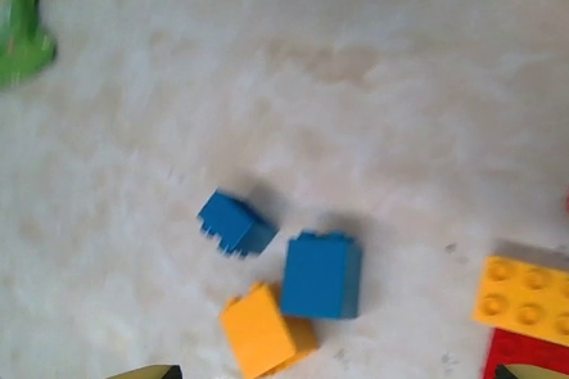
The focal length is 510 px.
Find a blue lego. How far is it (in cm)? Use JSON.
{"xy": [320, 284], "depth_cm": 24.8}
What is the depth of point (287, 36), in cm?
32.2
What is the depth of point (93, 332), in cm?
32.5
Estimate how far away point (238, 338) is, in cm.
25.7
